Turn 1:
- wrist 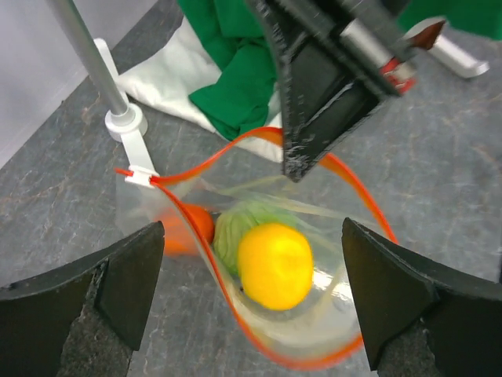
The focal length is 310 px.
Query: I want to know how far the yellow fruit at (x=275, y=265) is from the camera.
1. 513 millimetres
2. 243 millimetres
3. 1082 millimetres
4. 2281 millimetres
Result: 2
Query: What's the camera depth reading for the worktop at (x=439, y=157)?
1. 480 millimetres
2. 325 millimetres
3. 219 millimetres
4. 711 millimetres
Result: 1
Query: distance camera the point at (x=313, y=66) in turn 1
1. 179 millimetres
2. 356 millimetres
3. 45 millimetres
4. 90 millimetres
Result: 1
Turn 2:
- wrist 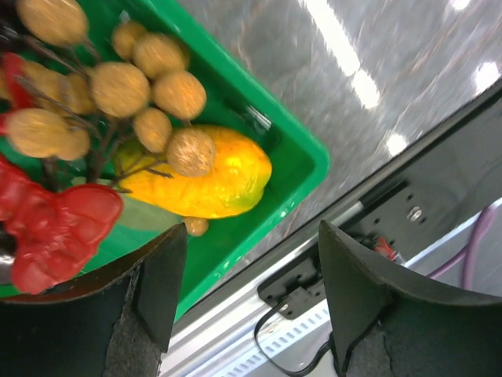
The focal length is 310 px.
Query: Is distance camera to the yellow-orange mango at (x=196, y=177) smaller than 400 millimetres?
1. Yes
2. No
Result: 1
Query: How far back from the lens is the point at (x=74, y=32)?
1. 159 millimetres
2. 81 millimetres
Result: 1
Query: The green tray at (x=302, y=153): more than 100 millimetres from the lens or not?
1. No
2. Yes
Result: 2
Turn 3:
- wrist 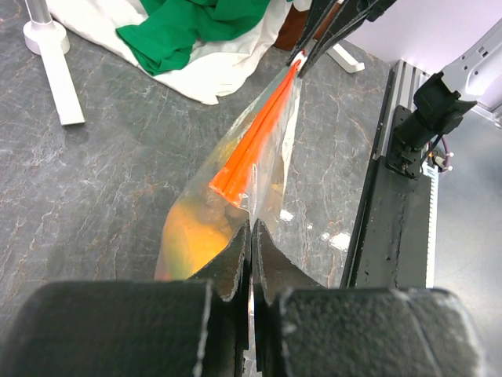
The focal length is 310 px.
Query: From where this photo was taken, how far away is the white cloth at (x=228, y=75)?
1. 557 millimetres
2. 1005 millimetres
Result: 1
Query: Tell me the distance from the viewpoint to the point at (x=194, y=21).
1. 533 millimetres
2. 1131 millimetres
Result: 1
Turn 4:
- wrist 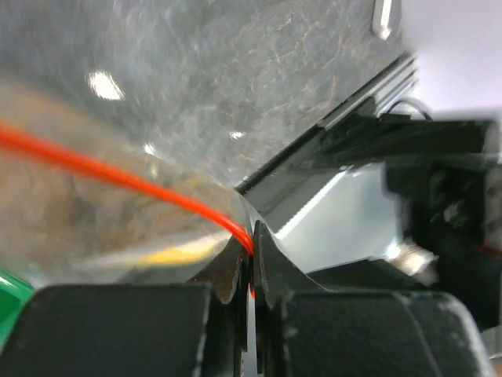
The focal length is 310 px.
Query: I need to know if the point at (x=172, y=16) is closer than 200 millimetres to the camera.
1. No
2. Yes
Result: 1
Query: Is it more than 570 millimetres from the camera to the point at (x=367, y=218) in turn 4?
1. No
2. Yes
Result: 2
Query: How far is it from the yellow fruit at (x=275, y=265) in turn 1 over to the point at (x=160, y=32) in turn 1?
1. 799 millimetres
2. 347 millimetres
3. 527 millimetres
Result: 3
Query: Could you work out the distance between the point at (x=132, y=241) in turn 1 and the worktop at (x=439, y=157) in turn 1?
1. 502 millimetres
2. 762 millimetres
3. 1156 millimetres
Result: 1
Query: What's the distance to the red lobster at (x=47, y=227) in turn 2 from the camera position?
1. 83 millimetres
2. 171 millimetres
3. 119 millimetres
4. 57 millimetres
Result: 2
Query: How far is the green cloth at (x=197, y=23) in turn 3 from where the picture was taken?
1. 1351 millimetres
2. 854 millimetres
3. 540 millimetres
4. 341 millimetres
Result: 3
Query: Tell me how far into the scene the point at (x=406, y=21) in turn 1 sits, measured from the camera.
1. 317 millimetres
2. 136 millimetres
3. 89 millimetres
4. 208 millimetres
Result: 1
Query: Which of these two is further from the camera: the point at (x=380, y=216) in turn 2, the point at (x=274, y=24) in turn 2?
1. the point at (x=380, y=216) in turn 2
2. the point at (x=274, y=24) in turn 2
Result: 1
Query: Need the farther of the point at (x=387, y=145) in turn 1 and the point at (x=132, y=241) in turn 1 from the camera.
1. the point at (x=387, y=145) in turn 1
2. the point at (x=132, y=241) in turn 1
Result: 1
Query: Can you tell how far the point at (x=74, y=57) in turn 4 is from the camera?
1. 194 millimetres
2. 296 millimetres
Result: 2
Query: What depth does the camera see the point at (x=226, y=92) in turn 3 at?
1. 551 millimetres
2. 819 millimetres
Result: 1
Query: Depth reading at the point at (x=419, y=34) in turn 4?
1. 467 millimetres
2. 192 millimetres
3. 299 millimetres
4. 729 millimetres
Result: 4
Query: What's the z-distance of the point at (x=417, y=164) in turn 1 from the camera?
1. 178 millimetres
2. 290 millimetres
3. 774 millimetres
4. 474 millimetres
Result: 4
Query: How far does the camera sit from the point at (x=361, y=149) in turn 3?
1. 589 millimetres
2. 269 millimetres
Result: 1
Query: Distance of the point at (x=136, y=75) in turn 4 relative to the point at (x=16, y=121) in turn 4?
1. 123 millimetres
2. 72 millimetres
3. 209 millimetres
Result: 1
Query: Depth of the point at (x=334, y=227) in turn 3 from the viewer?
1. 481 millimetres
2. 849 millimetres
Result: 1
